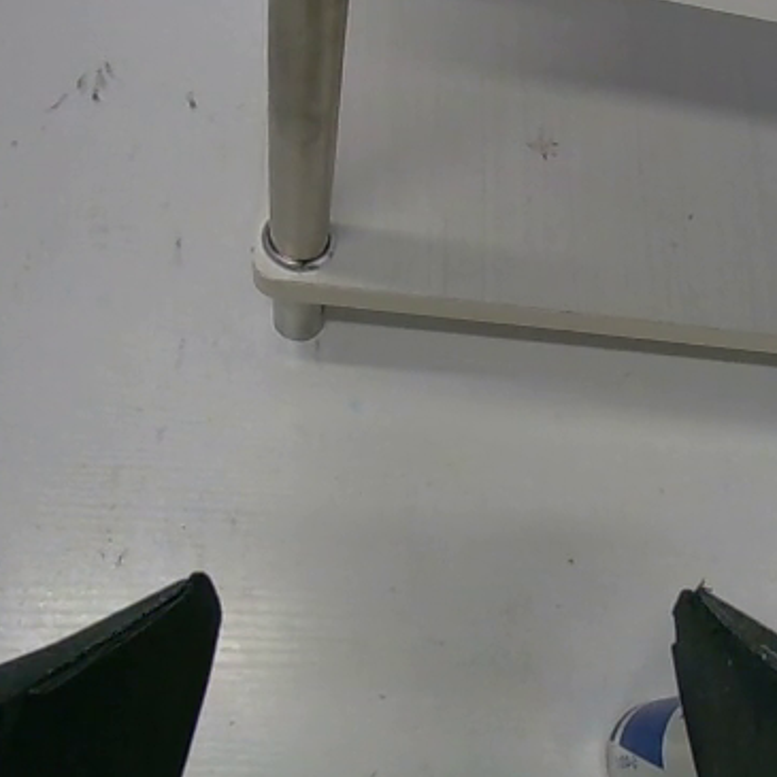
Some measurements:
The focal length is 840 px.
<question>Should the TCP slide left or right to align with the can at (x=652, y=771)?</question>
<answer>right</answer>
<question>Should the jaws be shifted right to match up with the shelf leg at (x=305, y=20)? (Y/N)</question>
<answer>N</answer>
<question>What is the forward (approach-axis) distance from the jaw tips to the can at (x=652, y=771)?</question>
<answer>0.049 m</answer>
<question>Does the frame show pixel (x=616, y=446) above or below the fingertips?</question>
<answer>above</answer>
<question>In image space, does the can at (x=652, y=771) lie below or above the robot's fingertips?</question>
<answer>below</answer>
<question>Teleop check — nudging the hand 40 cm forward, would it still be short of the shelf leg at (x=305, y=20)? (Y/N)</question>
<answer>N</answer>
